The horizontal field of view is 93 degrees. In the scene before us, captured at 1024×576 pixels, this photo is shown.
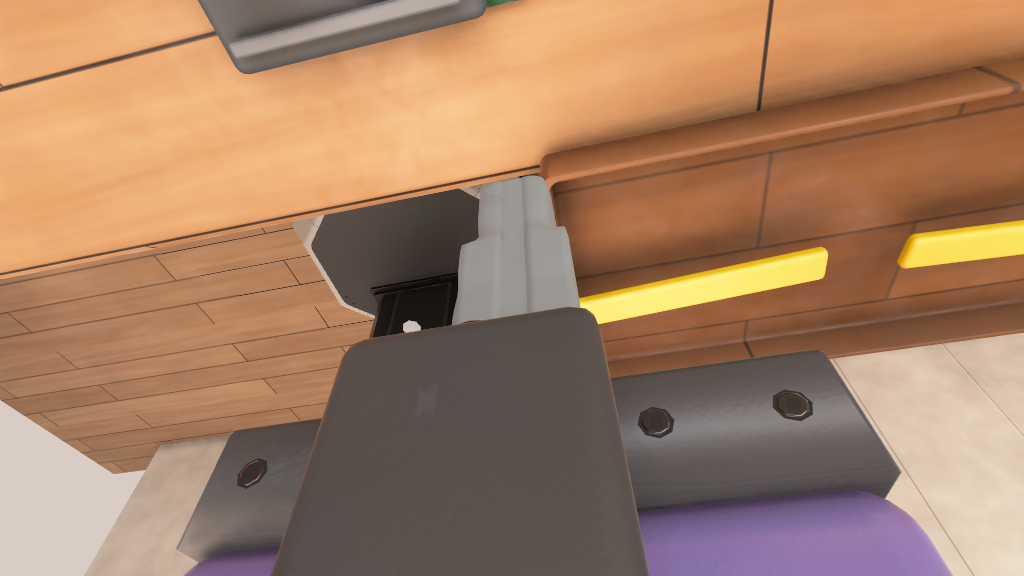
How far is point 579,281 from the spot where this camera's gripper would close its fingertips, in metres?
0.24

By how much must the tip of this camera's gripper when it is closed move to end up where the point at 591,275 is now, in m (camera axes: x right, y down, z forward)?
(0.060, 0.013, 0.232)

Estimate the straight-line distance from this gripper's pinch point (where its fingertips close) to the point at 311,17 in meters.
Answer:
0.18

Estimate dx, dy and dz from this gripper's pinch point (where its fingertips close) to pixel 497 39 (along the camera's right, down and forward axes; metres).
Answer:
(-0.011, -0.118, 0.121)

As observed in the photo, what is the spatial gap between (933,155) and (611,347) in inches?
10.43

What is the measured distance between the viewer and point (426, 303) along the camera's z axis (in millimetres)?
1003

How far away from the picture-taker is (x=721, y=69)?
0.29 metres

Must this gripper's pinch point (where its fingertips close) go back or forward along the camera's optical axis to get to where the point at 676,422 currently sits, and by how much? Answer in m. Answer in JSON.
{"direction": "back", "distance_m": 0.090}

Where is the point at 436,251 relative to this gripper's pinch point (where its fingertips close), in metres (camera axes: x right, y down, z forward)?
(-0.157, -0.052, 0.846)

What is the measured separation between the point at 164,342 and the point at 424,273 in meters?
1.06

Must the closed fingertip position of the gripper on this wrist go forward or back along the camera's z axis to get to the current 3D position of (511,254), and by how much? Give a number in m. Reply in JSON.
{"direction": "back", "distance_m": 0.037}

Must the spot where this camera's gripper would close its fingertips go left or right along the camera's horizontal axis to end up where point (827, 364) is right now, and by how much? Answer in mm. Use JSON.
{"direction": "right", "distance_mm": 41}

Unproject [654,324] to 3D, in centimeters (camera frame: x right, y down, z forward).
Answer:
(12.4, 3.2, 42.6)

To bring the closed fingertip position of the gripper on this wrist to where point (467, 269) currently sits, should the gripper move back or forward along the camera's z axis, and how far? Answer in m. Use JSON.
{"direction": "back", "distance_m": 0.039}

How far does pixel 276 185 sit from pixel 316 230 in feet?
2.20

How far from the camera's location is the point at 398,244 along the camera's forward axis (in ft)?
3.25

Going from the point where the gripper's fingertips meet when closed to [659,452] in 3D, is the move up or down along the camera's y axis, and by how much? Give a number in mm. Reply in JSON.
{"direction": "down", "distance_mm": 44}

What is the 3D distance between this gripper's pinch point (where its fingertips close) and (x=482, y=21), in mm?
170

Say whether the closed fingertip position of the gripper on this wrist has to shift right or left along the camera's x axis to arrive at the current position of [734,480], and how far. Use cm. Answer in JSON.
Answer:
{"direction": "right", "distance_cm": 2.4}

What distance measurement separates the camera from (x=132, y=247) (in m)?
0.37
